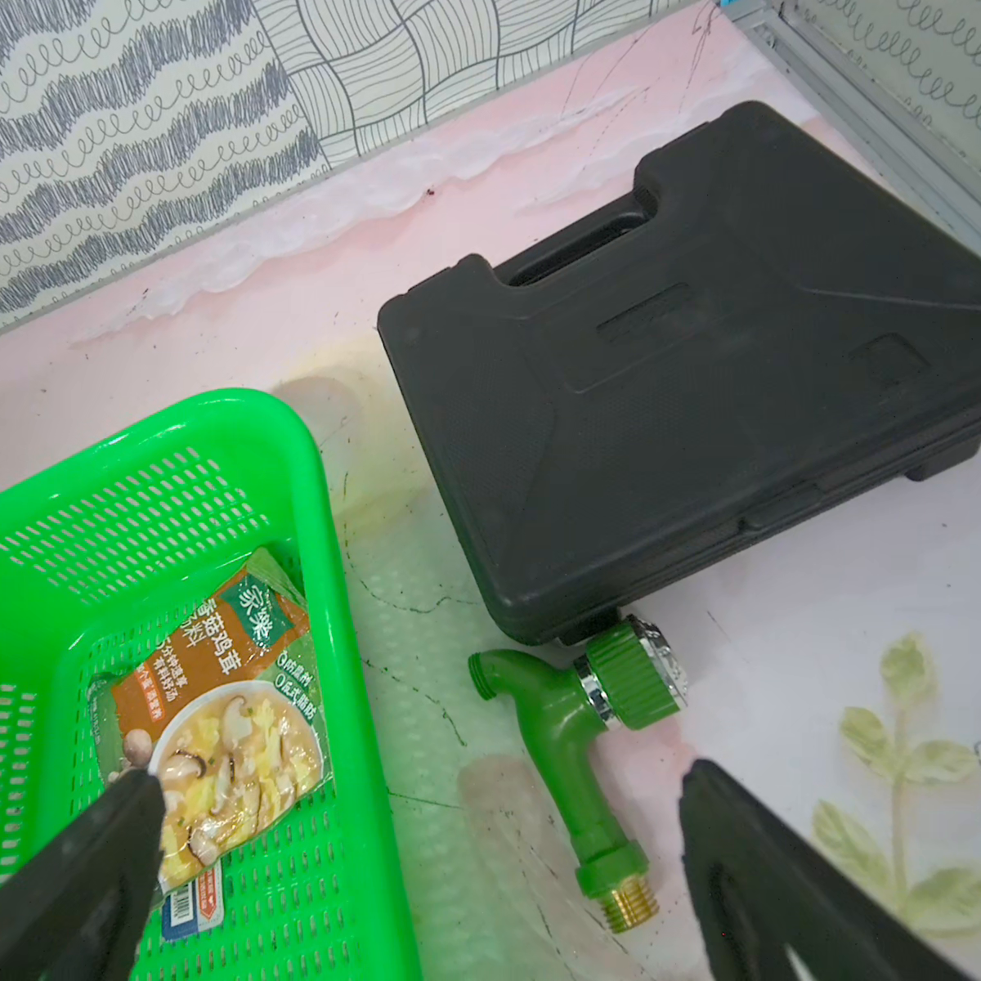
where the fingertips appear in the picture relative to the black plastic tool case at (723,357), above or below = below
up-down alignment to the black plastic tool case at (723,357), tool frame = up: 1.1 in
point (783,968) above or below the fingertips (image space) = below
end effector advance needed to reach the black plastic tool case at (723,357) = 6.5 in
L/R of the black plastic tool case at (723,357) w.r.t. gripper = right
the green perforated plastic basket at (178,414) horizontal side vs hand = left
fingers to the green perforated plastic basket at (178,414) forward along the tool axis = 7.8 in
